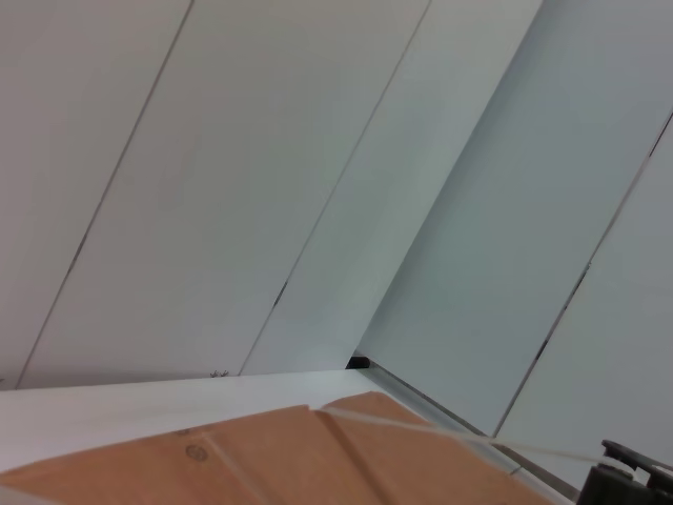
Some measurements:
What's the depth of the spot at pixel (344,109) in this frame? 32.0 inches.
The spot at pixel (477,104) or the spot at pixel (372,119): which one is nearer the camera? The spot at pixel (372,119).
When you look at this photo, can you tell me which of the two, the spot at pixel (486,335) or the spot at pixel (175,46), is positioned farther away from the camera that took it? The spot at pixel (486,335).
From the camera, how far is the spot at pixel (303,235)? 34.0 inches.
The spot at pixel (300,165) — depth? 31.0 inches.
What's the 3D distance the spot at pixel (486,335) to the spot at pixel (372,119)? 19.2 inches.
what is distance between the spot at pixel (175,46) and the spot at pixel (344,109) 11.1 inches.
